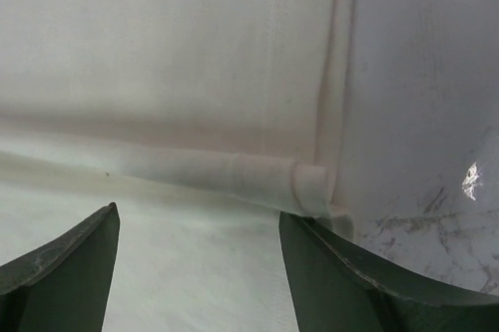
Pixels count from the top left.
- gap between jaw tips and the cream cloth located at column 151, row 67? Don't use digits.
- seven centimetres
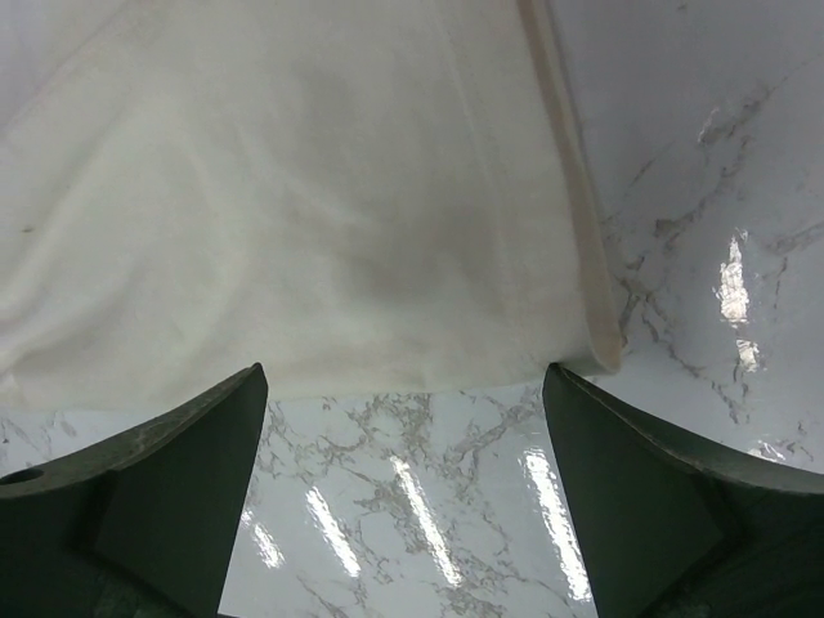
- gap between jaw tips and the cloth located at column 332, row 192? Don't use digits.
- seven centimetres
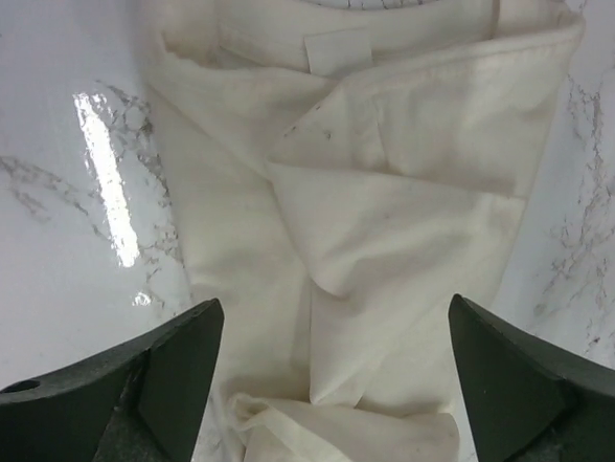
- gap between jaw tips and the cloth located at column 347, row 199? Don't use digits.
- six centimetres
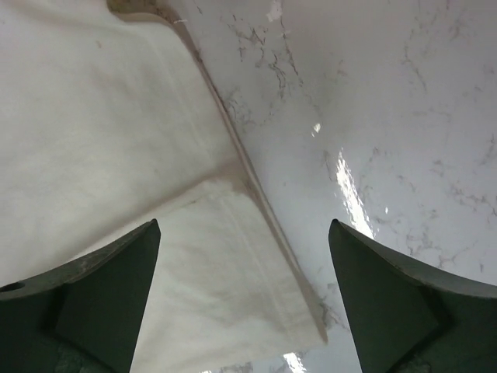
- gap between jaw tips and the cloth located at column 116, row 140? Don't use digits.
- twelve centimetres
